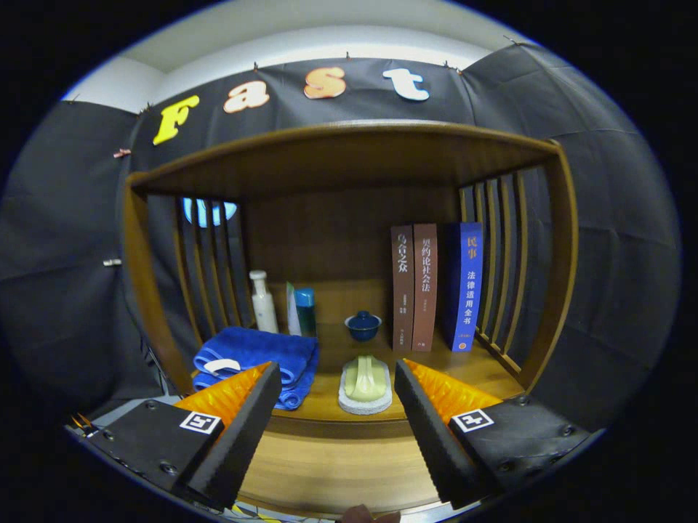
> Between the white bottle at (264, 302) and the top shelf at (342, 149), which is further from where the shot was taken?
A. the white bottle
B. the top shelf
A
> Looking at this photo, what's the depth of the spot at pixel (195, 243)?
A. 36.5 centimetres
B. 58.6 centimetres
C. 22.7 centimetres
A
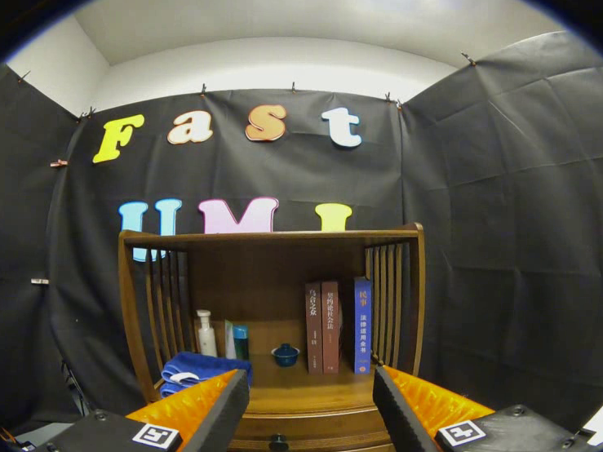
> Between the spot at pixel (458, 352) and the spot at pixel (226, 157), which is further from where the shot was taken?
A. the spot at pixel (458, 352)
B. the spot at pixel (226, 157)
B
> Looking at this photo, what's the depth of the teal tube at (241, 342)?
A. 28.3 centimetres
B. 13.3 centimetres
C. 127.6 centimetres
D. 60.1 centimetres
D
